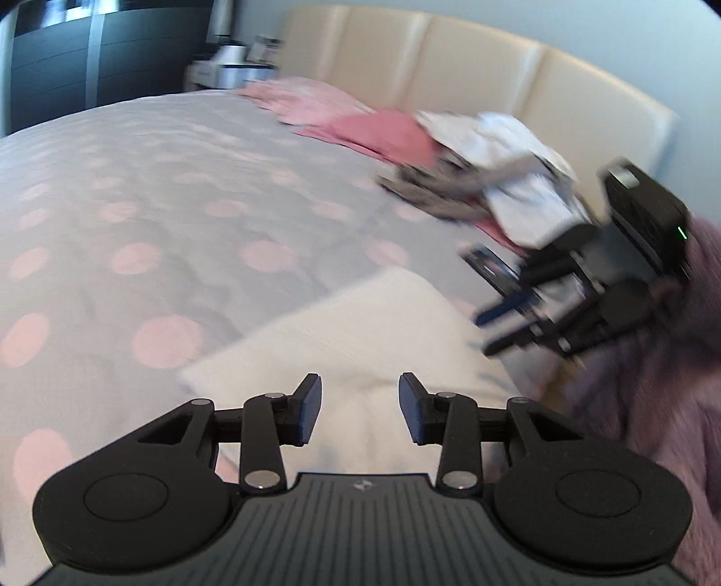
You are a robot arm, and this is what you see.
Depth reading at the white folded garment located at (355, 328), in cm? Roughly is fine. 33
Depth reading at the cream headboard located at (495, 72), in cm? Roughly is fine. 85
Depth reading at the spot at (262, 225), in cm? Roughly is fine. 47
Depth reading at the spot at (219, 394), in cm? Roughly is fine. 24
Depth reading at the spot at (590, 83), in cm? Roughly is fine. 65
